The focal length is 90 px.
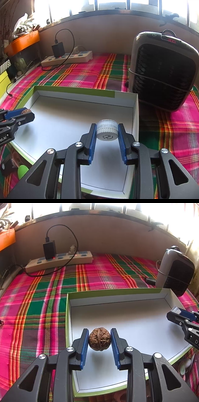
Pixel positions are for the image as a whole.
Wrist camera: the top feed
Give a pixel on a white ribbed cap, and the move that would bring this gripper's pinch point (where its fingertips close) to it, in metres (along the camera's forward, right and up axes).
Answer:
[107, 132], offset (-0.030, -0.002, 0.005)

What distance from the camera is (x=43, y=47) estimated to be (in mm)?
452

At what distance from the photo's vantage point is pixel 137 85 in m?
0.147

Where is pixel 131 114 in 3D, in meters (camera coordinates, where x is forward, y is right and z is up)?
(0.156, 0.055, -0.027)

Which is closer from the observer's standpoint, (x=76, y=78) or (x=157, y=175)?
(x=157, y=175)

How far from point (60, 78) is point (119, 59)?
0.233 m

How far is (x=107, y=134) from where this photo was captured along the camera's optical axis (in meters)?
0.100

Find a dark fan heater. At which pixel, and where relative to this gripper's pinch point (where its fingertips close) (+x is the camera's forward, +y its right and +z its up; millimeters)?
[165,69], offset (-23, 82, 85)

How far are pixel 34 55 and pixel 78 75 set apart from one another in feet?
1.420

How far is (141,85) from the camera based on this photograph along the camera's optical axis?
143 millimetres

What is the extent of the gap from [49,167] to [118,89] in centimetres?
19.5

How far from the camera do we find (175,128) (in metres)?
0.123

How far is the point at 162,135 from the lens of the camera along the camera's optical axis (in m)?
0.121

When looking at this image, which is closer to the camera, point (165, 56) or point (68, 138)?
point (165, 56)

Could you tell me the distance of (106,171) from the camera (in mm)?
97

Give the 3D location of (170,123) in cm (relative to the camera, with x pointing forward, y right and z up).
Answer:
(13.3, 13.0, -4.3)

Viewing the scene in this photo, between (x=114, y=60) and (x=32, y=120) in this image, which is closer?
(x=32, y=120)

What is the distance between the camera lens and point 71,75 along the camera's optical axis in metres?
0.278

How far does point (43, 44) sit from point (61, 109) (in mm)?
519
